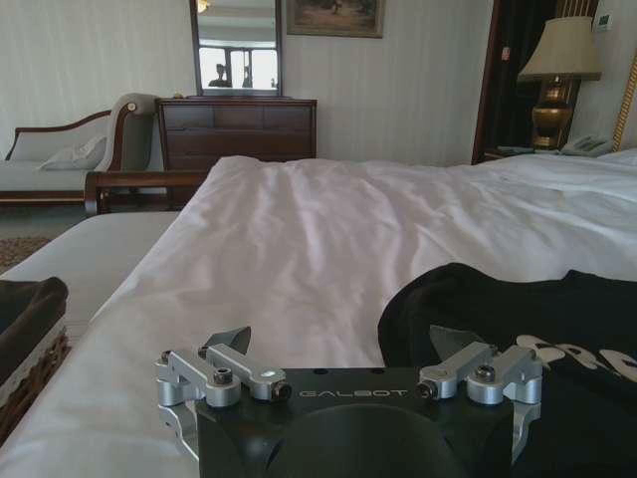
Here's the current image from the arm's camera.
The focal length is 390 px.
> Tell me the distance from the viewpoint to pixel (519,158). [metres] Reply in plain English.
It's about 1.5 meters away.
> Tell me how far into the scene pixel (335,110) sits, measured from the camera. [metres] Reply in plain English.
3.3 meters, roughly.
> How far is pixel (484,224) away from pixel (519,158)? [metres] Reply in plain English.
I get 0.9 meters.
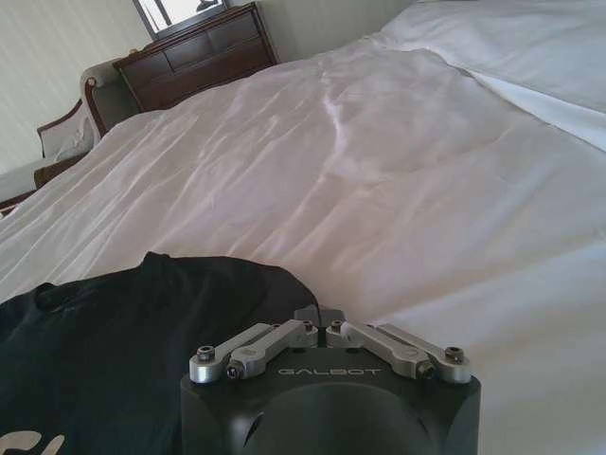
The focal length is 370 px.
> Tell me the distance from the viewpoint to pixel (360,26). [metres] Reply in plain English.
It's about 3.0 meters away.
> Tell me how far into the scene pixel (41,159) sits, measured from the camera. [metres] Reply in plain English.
3.3 meters, roughly.
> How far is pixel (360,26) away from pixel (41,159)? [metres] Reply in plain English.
I get 3.0 meters.
